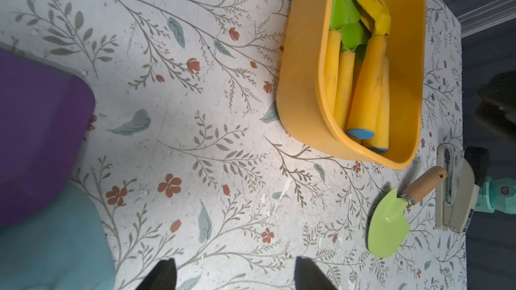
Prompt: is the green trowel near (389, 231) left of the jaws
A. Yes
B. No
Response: B.

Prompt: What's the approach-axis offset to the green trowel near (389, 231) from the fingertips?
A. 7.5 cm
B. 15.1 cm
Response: B.

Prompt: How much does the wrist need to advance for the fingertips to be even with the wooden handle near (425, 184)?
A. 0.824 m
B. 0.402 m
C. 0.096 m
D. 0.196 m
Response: D.

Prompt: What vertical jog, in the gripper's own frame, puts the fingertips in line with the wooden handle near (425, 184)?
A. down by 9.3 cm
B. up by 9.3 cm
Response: A.

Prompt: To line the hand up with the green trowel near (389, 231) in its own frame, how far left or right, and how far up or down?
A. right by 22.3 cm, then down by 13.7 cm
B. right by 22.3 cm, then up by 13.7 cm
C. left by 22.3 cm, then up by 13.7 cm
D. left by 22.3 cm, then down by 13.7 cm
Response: A.

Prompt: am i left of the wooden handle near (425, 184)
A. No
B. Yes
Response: B.

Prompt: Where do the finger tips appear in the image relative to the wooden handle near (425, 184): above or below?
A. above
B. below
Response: B.

